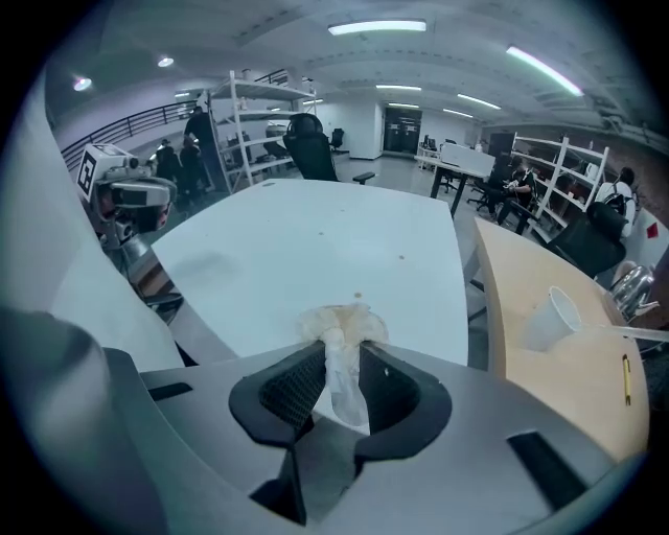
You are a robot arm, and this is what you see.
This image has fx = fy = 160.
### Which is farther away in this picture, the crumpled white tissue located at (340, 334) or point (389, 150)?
point (389, 150)

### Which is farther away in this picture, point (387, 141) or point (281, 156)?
point (387, 141)

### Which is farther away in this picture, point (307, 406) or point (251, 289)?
point (251, 289)

